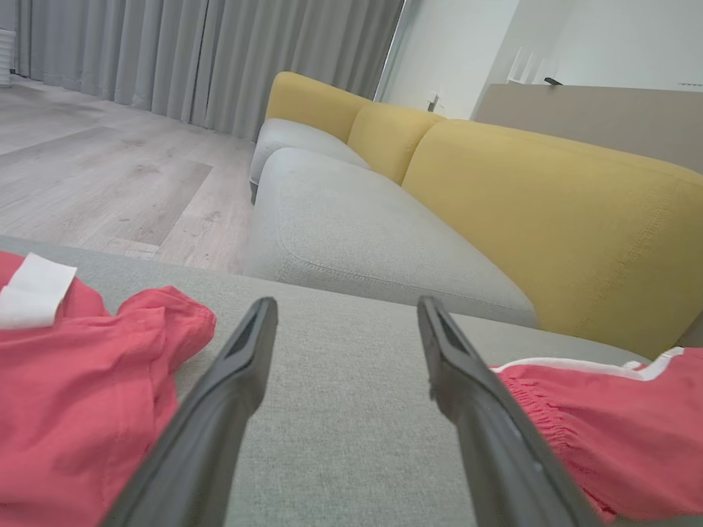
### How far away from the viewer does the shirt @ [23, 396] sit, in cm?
14.2 cm.

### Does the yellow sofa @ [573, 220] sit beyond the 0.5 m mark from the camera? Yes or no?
Yes.

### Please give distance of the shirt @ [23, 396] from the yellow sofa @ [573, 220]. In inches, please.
34.1 in.

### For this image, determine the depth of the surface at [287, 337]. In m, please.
0.285 m.

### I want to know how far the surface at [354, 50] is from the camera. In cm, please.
326.0 cm.

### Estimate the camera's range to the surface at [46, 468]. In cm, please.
12.1 cm.

